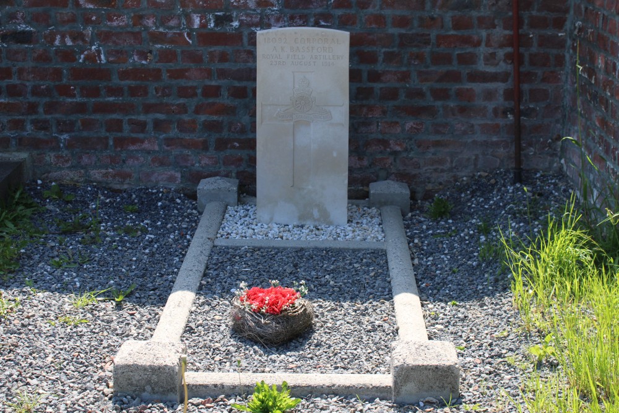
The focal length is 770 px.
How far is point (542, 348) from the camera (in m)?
3.478
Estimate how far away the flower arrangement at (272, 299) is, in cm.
375.4
